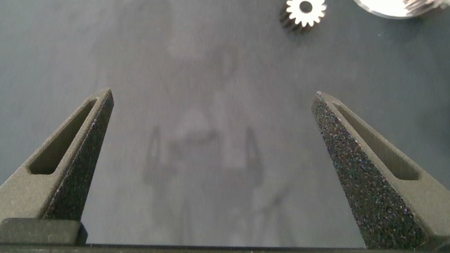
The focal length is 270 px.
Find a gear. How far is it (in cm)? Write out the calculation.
Location: (306, 7)
Opposite edges: (286, 1), (321, 17)
Span in the image = sqrt((321 - 286)^2 + (17 - 1)^2) = 38 px
Physical span: about 4.1 cm
Distance from the camera = focal length * physical span / span in the image = 270 * 4.1 / 38 = 29.1 cm
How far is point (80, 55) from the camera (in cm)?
30.1
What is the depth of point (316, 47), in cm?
30.4
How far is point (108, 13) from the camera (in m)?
0.30
